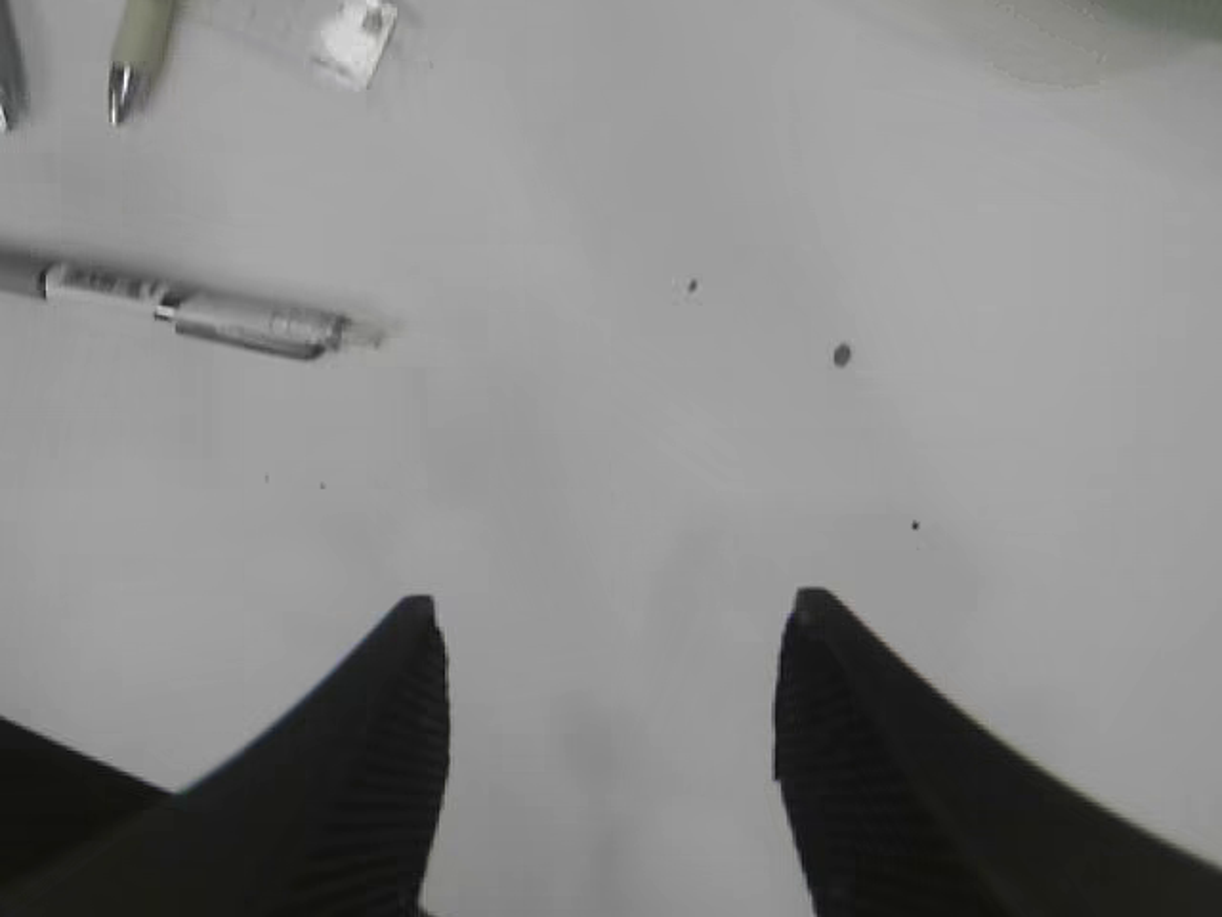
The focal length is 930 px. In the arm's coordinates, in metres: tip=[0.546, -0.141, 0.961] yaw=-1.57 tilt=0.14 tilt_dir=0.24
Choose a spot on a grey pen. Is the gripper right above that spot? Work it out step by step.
Grey pen: at (142, 39)
Spot straight below the gripper: (612, 344)
Error right in the image ≈ -0.129 m
Error up in the image ≈ 0.084 m
Image right, in the arm's axes = (cos(yaw), sin(yaw)) = (cos(-1.57), sin(-1.57)) = (0.001, -1.000)
Image up, in the arm's axes = (-sin(yaw), cos(yaw)) = (1.000, 0.001)
Move = error right × image right + error up × image up = -0.129 × (0.001, -1.000) + 0.084 × (1.000, 0.001) = (0.084, 0.129) m
Target = tip + move = (0.546, -0.141) + (0.084, 0.129) = (0.630, -0.012) m
Distance to move = √(0.084² + 0.129²) = 0.154 m
Lined up (within 0.02 m)? 0.154 ≥ 0.02, so no
